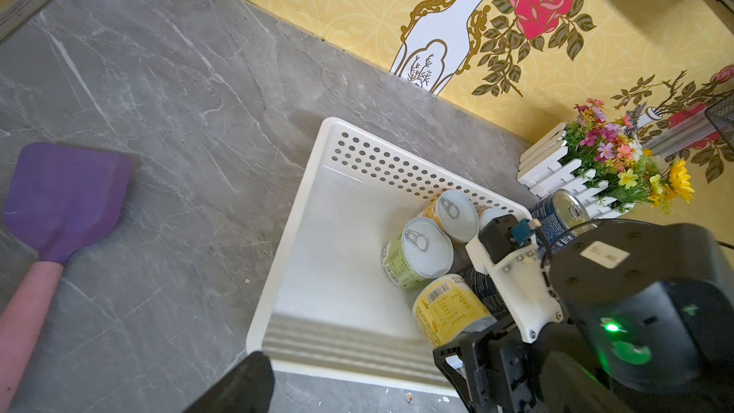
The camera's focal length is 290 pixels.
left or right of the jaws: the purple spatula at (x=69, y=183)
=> left
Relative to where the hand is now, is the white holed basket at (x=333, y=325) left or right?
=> left
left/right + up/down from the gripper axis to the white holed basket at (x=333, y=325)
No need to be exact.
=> left 0.08m; down 0.17m
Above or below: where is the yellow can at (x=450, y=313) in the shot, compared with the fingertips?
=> above
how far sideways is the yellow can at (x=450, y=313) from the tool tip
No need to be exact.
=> right 0.05m
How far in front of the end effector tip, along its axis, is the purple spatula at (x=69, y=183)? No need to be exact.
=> approximately 0.18m
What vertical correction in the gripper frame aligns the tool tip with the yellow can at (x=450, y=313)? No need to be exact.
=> down 0.15m
